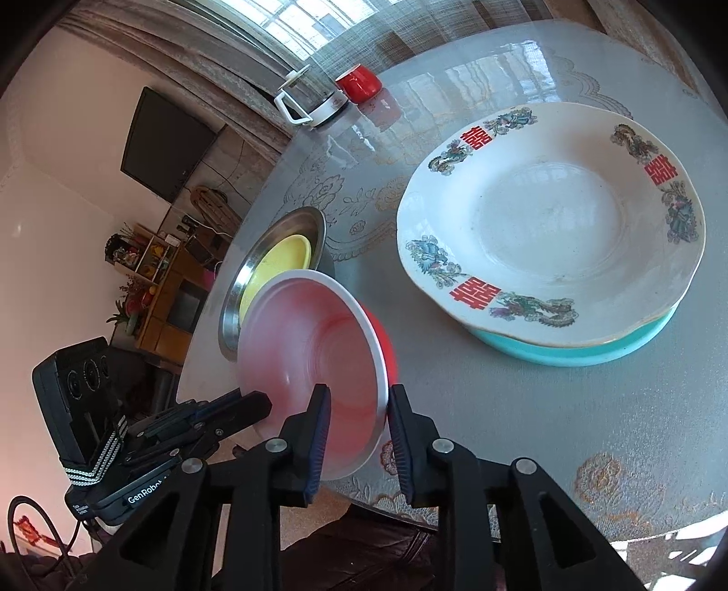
Has the spot at pixel [123, 366] got more than 1000 mm of space between it and the camera?
Answer: yes
Has the spot at pixel [316, 92] got more than 300 mm of space between it and the camera?
Answer: yes
Has the spot at pixel [165, 210] got more than 3000 mm of space between it and the camera?
Answer: no
Has the spot at pixel [173, 183] got more than 860 mm of space between it and the camera?
Answer: yes
Has the spot at pixel [508, 478] got more than 30 mm of space between it and the camera?
Answer: yes
Has the spot at pixel [587, 308] got more than 50 mm of space between it and the camera?
Answer: yes
How far back from the lens is the spot at pixel [278, 487]?
Answer: 64 mm
